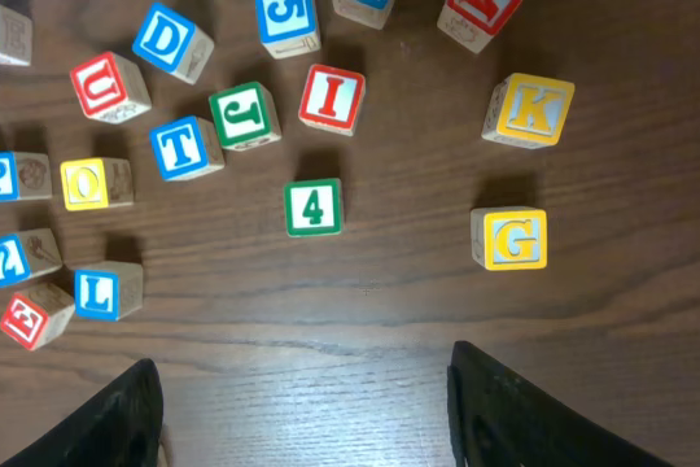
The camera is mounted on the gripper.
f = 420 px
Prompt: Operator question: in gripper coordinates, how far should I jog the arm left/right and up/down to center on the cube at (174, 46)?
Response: To center the cube at (174, 46) on the tool axis, the gripper moves 0.068 meters to the left and 0.068 meters up.

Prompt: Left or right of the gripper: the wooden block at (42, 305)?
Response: For the wooden block at (42, 305), it's left.

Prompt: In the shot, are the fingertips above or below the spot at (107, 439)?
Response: In the shot, the fingertips are above the spot at (107, 439).

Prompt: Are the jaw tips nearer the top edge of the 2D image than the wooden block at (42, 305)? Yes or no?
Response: No.

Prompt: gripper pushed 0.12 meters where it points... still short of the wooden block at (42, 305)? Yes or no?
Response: yes

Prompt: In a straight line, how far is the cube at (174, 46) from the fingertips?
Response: It measures 0.208 meters.

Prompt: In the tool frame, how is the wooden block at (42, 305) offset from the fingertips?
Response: Move 0.166 meters to the left, 0.087 meters down and 0.157 meters forward.

